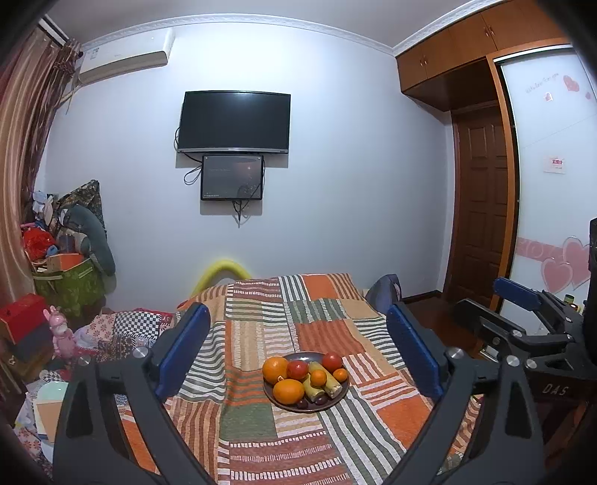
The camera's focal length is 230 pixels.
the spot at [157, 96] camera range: 4 feet
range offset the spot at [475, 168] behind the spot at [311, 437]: 4 feet
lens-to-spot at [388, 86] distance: 5 feet
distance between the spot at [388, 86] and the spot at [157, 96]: 6 feet
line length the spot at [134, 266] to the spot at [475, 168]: 10 feet
